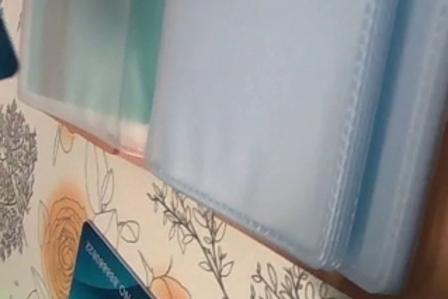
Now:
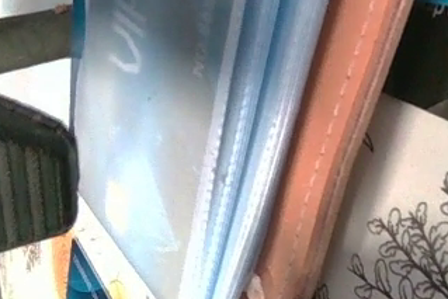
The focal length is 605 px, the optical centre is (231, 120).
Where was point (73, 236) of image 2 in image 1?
[86, 219]
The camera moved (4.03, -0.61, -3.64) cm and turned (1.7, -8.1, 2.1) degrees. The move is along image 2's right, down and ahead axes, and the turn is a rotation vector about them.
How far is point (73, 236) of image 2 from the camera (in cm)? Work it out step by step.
Match in image 1: (86, 219)
Lens distortion: small
Without the rotation = (86, 219) rotated by (-1.7, 8.1, -2.1) degrees = (177, 239)
Disparity in x = 177 - 73 = 104 px
Pixels from centre = 177 - 231 = -54 px
Depth = (focal length * move right - pixels from centre * move ahead) / disparity = (605 * 4.03 - (-54) * (-3.64)) / 104 = (2438.15 - 196.56) / 104 = 2241.59 / 104 = 21.6 cm
